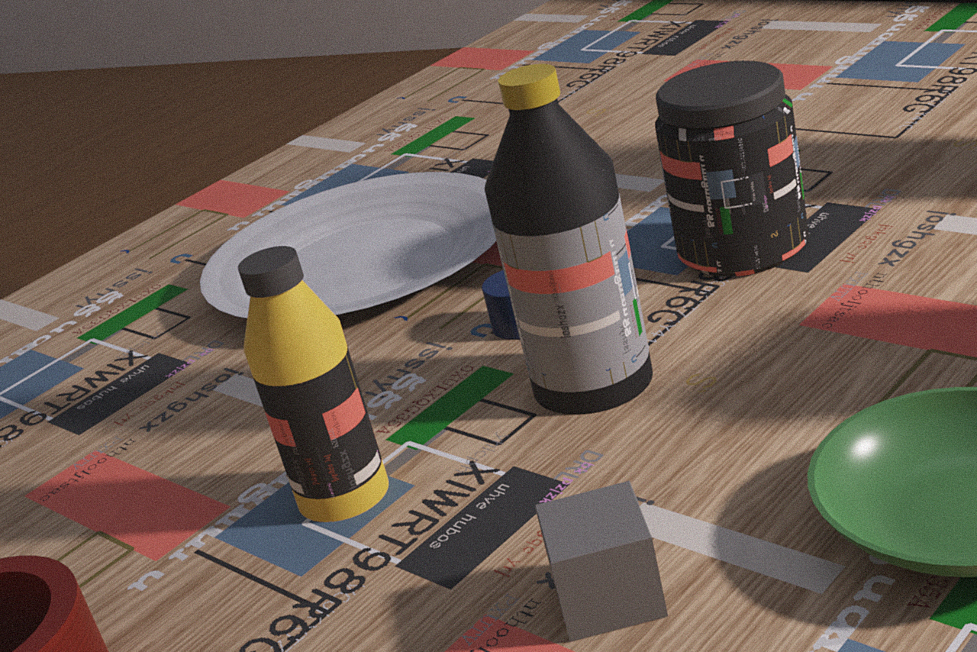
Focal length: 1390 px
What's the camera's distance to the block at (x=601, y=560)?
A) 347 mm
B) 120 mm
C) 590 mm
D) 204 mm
C
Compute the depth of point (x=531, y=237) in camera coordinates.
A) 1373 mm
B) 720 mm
B
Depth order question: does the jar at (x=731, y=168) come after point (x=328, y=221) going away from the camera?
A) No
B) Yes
A
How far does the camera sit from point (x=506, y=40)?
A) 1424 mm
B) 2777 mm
A
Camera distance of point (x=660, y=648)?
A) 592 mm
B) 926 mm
A
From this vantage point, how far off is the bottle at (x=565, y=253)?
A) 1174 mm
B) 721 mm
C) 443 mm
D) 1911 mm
B
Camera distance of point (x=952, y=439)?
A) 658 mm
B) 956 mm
A
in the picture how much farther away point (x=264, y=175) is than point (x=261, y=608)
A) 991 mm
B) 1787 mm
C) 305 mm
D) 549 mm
D
